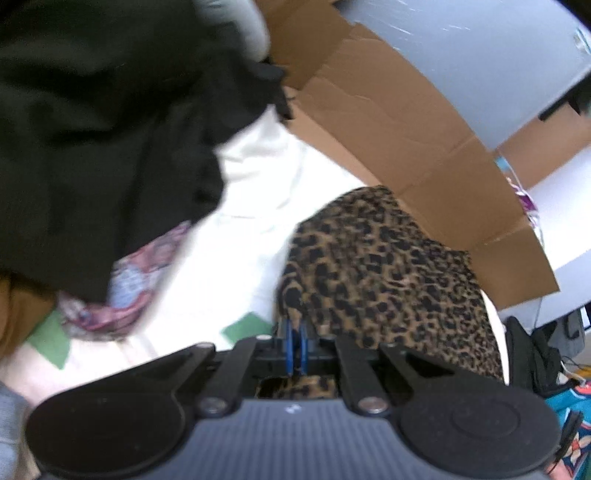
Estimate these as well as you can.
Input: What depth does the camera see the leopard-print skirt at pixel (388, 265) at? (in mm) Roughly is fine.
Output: The leopard-print skirt at pixel (388, 265) sits about 359 millimeters away.
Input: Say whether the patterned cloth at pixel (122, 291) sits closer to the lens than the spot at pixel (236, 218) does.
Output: Yep
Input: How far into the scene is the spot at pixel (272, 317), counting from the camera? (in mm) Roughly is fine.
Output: It's about 237 millimeters away.
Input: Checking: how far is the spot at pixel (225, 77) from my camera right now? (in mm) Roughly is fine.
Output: The spot at pixel (225, 77) sits about 226 millimeters away.
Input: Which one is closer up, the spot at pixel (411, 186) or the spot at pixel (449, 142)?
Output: The nearer one is the spot at pixel (449, 142).
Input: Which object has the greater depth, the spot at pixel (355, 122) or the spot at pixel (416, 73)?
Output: The farther one is the spot at pixel (355, 122).
